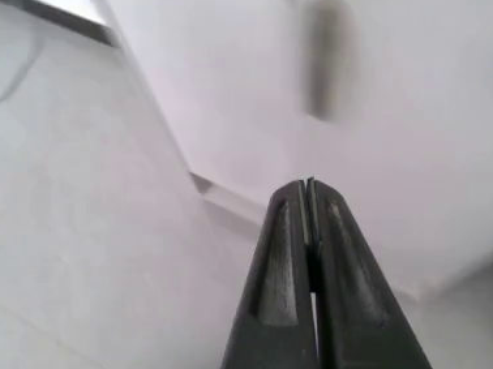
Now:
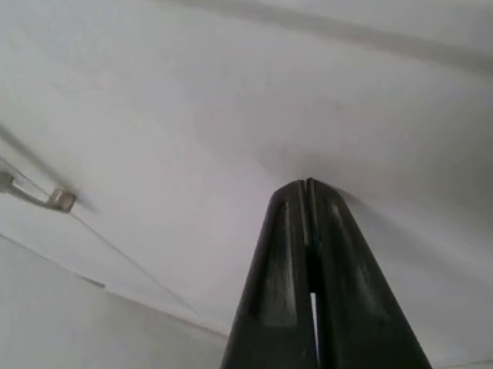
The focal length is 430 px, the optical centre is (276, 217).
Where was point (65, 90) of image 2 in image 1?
out of view
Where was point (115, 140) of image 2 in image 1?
out of view
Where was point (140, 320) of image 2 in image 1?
[236, 227]
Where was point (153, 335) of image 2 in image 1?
[247, 242]
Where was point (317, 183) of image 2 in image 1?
moved
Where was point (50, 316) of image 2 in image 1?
[158, 213]
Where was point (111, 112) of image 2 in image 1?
out of view
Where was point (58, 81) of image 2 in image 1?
out of view
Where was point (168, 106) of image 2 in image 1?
out of view
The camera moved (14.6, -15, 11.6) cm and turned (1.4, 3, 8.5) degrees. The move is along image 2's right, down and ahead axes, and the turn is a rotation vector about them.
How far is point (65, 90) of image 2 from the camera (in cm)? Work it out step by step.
Match in image 1: out of view, so can't triangulate
Estimated depth ≈ 13.8 cm
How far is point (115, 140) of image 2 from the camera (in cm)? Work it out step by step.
Match in image 1: out of view, so can't triangulate
Estimated depth ≈ 15.6 cm
